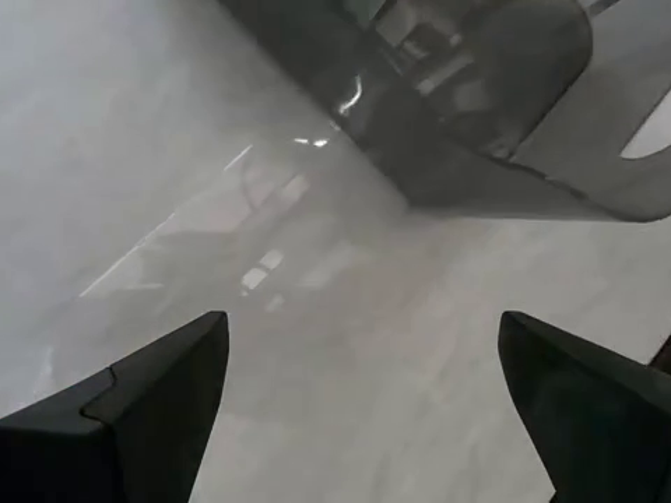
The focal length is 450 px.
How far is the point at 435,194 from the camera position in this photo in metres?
0.18

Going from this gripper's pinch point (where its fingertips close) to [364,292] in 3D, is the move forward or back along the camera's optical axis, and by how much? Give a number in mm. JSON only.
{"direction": "forward", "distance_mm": 61}

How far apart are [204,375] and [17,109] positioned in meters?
0.11

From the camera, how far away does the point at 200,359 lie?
0.09 metres

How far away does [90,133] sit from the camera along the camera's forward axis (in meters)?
0.14

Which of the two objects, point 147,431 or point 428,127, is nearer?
point 147,431

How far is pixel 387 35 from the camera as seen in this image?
175 mm

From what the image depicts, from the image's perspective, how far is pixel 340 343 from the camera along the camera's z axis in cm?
16.7

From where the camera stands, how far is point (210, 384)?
9.2 centimetres

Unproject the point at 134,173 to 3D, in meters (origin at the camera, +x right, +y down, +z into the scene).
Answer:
(-0.066, -0.025, 0.147)

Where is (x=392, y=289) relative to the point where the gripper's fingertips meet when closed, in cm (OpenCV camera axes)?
(1.3, -0.5, 6.4)

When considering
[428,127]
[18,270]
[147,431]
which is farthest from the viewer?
[428,127]

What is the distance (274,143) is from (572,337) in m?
0.11

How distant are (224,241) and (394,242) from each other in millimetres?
64

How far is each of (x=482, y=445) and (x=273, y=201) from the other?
12.9 centimetres

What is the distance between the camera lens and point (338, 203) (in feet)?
0.55

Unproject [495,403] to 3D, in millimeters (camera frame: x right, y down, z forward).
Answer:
(66, 62, 186)

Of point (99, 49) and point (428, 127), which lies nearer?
point (99, 49)

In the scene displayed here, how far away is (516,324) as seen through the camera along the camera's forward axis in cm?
9.9

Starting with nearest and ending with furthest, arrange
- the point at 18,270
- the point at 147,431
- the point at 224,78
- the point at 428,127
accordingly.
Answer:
1. the point at 147,431
2. the point at 18,270
3. the point at 224,78
4. the point at 428,127

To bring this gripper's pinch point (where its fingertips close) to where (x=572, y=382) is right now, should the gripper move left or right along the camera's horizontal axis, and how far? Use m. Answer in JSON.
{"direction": "right", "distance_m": 0.034}

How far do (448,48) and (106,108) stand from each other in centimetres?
13.0

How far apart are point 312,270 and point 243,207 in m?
0.03

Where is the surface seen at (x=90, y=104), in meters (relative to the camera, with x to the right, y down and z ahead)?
(-0.079, -0.048, 0.144)

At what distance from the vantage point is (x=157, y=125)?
5.91 inches

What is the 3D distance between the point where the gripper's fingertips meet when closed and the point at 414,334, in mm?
71
